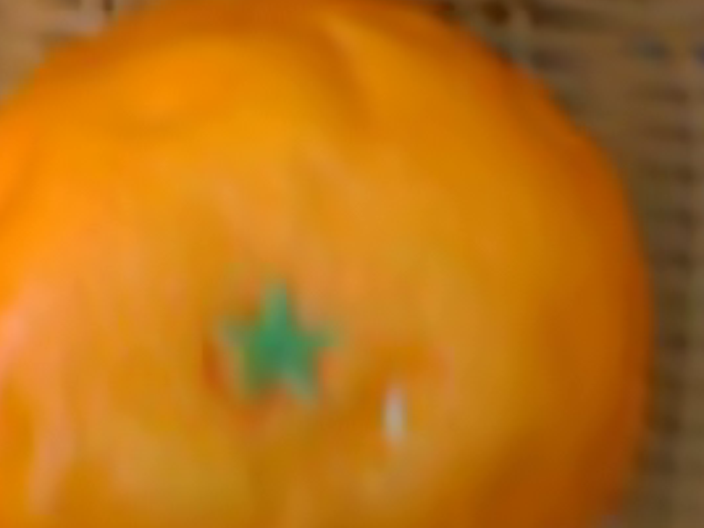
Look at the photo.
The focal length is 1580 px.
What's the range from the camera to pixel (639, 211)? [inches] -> Roughly 8 inches.
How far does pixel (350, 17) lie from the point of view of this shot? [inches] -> I'd estimate 6 inches.
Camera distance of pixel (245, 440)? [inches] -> Somewhere near 6 inches.
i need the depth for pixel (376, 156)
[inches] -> Depth: 6 inches.
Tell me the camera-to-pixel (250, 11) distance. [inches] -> Somewhere near 6 inches.
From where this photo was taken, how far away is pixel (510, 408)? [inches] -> 6 inches.
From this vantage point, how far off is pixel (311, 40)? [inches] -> Maybe 6 inches.
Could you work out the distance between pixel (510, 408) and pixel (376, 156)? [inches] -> Roughly 1 inch.
